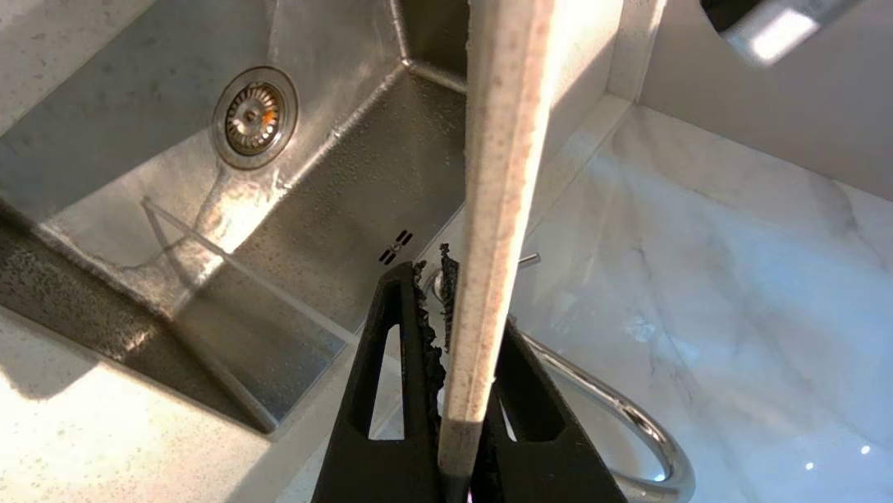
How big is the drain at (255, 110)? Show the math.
Actual span ≈ 10.9 cm
Edge pixels: (248, 168), (261, 67)
Apparent span = √((261 - 248)² + (168 - 67)²) = 102 px
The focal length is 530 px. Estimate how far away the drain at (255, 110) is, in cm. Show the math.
Distance from the camera = focal length × actual span / apparent span = 530 × 10.9 / 102 = 56.6 cm
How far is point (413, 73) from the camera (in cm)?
71.1
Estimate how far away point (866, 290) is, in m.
0.598
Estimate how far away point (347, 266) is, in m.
0.615
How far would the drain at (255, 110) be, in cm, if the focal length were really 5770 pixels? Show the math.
Distance from the camera = focal length × actual span / apparent span = 5770 × 10.9 / 102 = 616.6 cm
